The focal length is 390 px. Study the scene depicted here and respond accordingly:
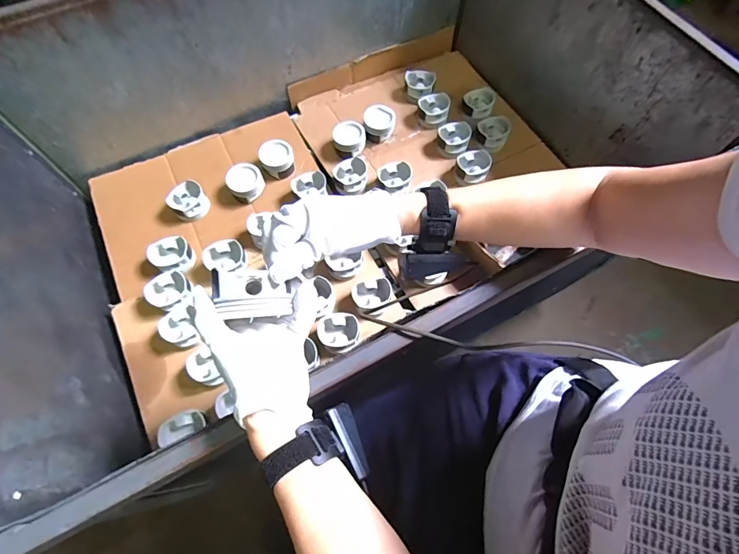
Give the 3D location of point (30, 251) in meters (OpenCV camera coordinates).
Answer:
(-0.555, -0.042, 0.642)

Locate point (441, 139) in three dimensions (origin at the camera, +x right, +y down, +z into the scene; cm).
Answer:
(16.5, -31.4, 89.4)

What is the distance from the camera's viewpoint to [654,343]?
1066mm

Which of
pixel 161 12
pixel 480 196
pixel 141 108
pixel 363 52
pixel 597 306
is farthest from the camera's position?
pixel 597 306

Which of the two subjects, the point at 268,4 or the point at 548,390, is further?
the point at 268,4

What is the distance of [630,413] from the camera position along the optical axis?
0.241m

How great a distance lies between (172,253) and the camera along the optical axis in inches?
31.22

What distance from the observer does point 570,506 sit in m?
0.281

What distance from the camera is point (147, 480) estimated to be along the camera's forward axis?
358 mm

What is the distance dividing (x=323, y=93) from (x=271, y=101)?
5.30 inches

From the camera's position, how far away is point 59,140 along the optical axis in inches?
31.34

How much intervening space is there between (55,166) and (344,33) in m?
0.700

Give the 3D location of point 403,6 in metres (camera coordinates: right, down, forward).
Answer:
(0.080, -0.642, 0.929)

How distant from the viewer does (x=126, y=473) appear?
0.361 m

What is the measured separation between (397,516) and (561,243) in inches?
13.83

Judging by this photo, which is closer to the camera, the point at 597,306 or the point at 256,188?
the point at 256,188

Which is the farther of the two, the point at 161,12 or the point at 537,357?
the point at 161,12

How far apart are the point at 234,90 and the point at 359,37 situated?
327 mm

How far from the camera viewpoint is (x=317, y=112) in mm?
992

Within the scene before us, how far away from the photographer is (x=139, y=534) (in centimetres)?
93.6

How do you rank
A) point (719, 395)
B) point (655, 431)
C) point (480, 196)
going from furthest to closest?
point (480, 196), point (655, 431), point (719, 395)

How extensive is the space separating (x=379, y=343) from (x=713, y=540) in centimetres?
28.3

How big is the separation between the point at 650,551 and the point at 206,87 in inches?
39.30
